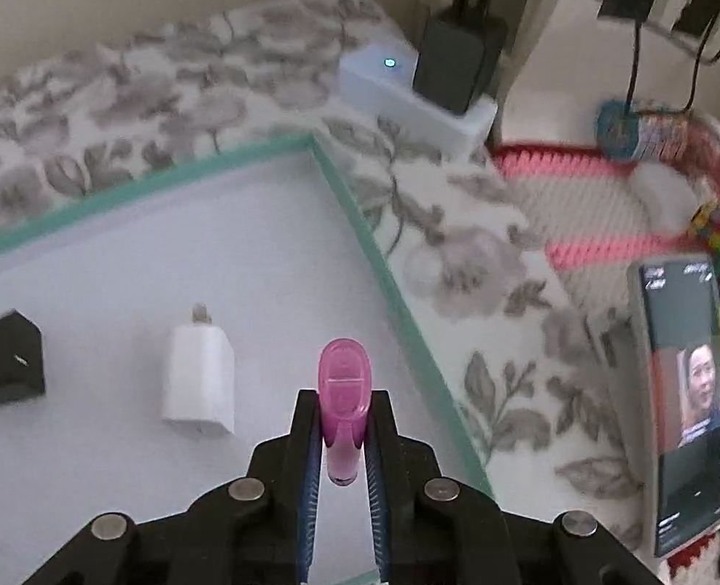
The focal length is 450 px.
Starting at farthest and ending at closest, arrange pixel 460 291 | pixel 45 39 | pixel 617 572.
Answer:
pixel 45 39, pixel 460 291, pixel 617 572

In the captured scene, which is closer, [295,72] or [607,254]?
[607,254]

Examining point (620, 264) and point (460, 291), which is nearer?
point (460, 291)

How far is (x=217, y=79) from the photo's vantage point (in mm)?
322

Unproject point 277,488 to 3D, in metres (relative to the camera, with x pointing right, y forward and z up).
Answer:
(-0.016, 0.080, -0.038)

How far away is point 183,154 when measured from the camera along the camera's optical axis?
0.912 feet

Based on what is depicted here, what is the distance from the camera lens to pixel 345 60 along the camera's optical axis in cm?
30.1

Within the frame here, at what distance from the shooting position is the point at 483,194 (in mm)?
287

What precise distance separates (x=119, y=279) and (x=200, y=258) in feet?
0.17

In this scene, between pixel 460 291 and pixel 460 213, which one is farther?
pixel 460 213

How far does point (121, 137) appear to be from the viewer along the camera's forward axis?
28.6 centimetres

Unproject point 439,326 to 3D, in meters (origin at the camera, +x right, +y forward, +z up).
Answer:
(0.043, 0.240, -0.019)

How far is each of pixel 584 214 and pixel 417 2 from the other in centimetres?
36.2

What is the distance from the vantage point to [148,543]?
63 mm

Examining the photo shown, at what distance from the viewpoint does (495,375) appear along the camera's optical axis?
0.751 ft

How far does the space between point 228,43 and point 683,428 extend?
0.45 metres

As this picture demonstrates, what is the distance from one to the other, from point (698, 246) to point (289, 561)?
0.38 m

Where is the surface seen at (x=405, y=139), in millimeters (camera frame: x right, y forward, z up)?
(33, 305, 108)

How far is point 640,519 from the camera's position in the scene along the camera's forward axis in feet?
0.64

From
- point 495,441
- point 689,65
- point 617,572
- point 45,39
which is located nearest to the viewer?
point 617,572

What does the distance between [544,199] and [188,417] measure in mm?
276

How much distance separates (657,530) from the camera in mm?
172

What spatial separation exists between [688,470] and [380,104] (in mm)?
307
